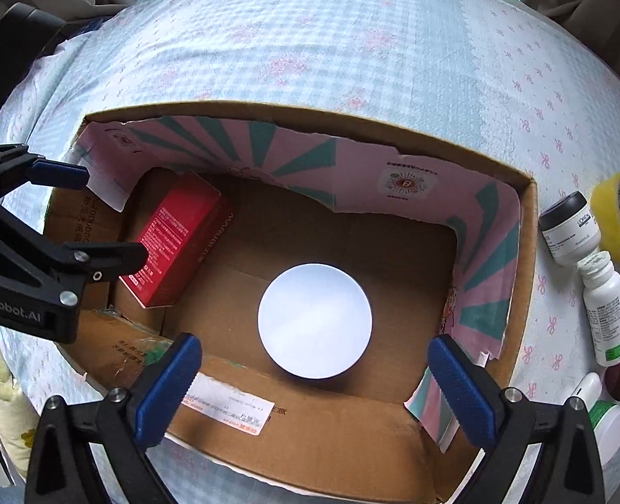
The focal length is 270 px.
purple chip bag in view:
0
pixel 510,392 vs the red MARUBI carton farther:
The red MARUBI carton
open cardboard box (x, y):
339,447
